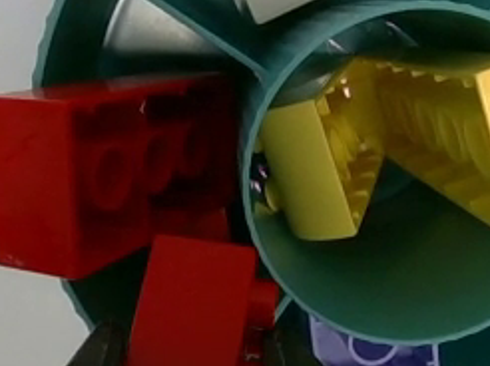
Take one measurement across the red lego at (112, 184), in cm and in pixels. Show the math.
Actual size ≈ 3.3 cm
Edge pixels: (101, 83), (121, 257)
Apparent size = √((121 − 101)² + (257 − 83)²) = 175 px
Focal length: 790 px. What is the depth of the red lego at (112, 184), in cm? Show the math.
Depth = focal length × actual size / apparent size = 790 × 3.3 / 175 = 14.9 cm
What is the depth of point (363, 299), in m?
0.159
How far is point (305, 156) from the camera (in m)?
0.170
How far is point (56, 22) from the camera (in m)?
0.154
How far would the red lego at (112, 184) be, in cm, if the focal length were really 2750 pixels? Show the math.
Depth = focal length × actual size / apparent size = 2750 × 3.3 / 175 = 51.9 cm
